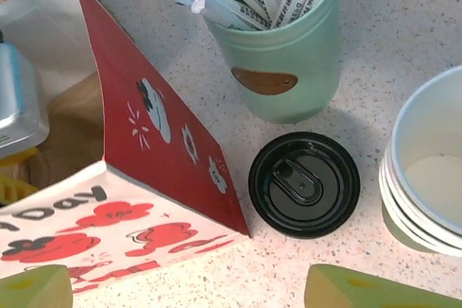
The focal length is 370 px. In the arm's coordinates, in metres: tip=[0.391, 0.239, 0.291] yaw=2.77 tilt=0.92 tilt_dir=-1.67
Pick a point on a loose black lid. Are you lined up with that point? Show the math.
Loose black lid: pixel (303, 183)
Going straight down, the gripper lands at: (291, 299)
Error right in the picture ~ 0.025 m
Error up in the picture ~ 0.093 m
Picture right, in the arm's axes = (cos(yaw), sin(yaw)) = (cos(2.77), sin(2.77)) = (-0.932, 0.363)
Picture up, in the arm's axes = (-sin(yaw), cos(yaw)) = (-0.363, -0.932)
Move = error right * picture right + error up * picture up = 0.025 * (-0.932, 0.363) + 0.093 * (-0.363, -0.932) = (-0.057, -0.078) m
New position = tip + move = (0.391, 0.239) + (-0.057, -0.078) = (0.334, 0.161) m
Distance to move = sqrt((-0.057)**2 + (-0.078)**2) = 0.097 m
Lined up (within 0.02 m)? 0.097 >= 0.02, so no
